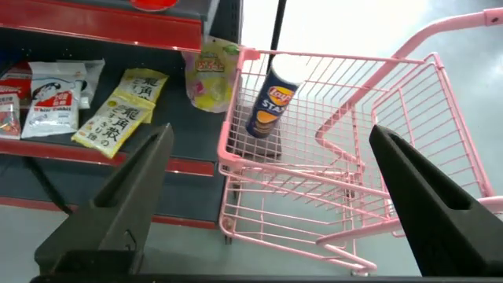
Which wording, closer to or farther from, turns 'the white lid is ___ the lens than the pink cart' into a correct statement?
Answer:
closer to
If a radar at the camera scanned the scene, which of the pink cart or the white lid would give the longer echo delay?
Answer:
the pink cart
